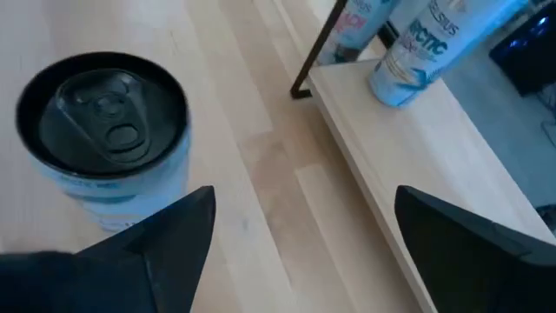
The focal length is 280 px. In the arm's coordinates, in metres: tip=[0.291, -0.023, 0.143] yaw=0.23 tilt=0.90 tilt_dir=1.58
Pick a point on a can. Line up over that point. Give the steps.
Can: at (102, 126)
Going straight down, the gripper lands at: (239, 264)
Error right in the image ≈ -0.081 m
Error up in the image ≈ 0.029 m
Image right, in the arm's axes = (cos(yaw), sin(yaw)) = (cos(0.23), sin(0.23)) = (0.974, 0.228)
Image up, in the arm's axes = (-sin(yaw), cos(yaw)) = (-0.228, 0.974)
Move = error right · image right + error up · image up = -0.081 · (0.974, 0.228) + 0.029 · (-0.228, 0.974) = (-0.086, 0.010) m
Target = tip + move = (0.291, -0.023) + (-0.086, 0.010) = (0.205, -0.013) m
Length of the move = √((-0.086)² + 0.010²) = 0.087 m
Lined up to begin with (within 0.02 m)? 0.087 ≥ 0.02, so no
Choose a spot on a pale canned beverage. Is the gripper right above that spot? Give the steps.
Pale canned beverage: at (358, 37)
Going straight down, the gripper lands at: (239, 264)
Error right in the image ≈ 0.114 m
Error up in the image ≈ 0.247 m
Image right, in the arm's axes = (cos(yaw), sin(yaw)) = (cos(0.23), sin(0.23)) = (0.974, 0.228)
Image up, in the arm's axes = (-sin(yaw), cos(yaw)) = (-0.228, 0.974)
Move = error right · image right + error up · image up = 0.114 · (0.974, 0.228) + 0.247 · (-0.228, 0.974) = (0.055, 0.267) m
Target = tip + move = (0.291, -0.023) + (0.055, 0.267) = (0.346, 0.244) m
Length of the move = √(0.055² + 0.267²) = 0.273 m
Lined up (within 0.02 m)? 0.273 ≥ 0.02, so no
